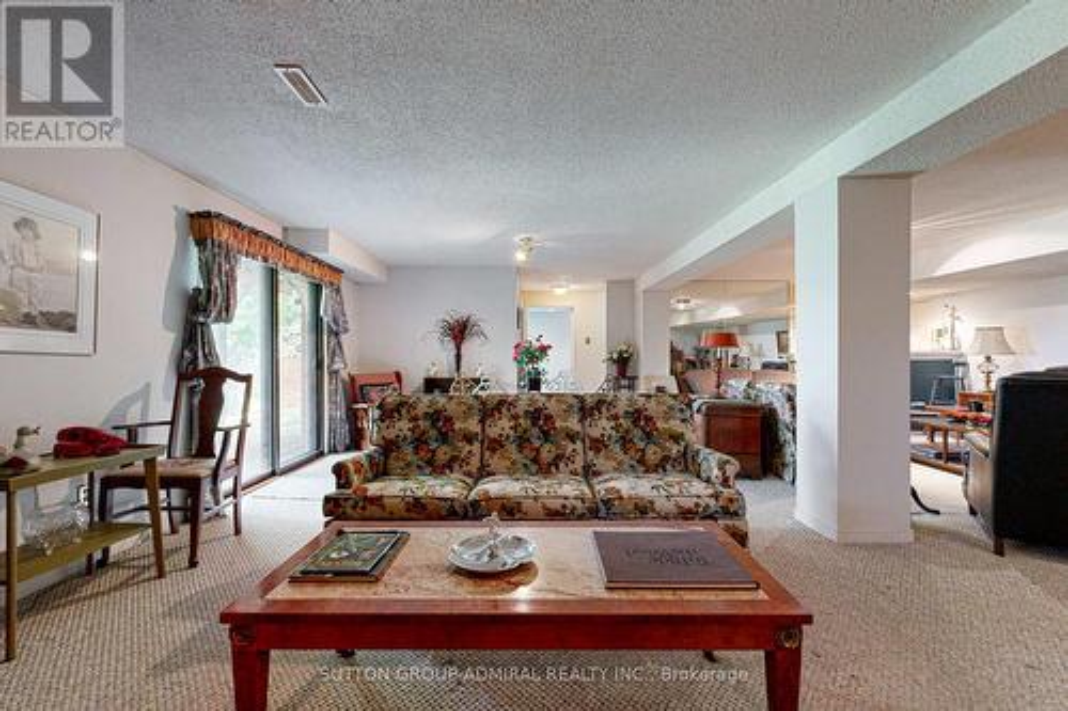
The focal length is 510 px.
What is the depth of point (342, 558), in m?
1.616
